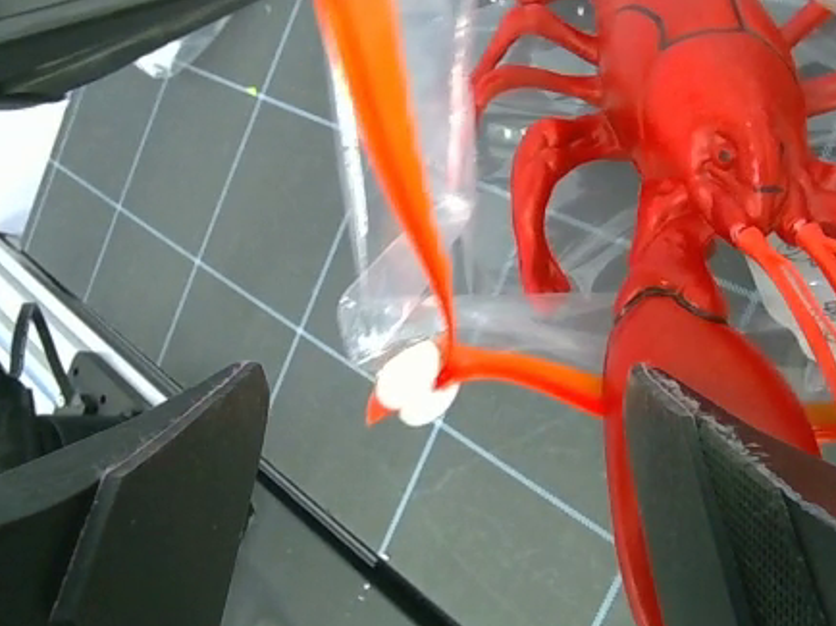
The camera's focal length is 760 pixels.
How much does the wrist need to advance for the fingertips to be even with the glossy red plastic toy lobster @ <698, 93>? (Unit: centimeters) Close to 7.4 centimeters.
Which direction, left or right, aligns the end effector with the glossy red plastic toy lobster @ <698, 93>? The glossy red plastic toy lobster @ <698, 93>? right.
